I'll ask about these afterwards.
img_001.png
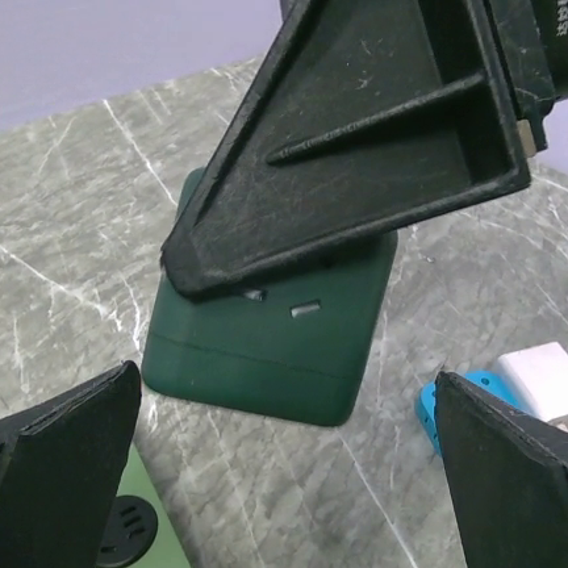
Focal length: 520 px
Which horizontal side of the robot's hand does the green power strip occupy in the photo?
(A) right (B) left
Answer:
(B)
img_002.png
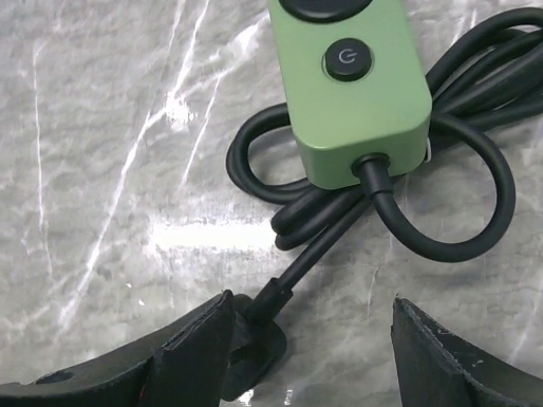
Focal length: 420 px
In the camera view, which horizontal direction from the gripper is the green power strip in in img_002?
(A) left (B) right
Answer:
(B)
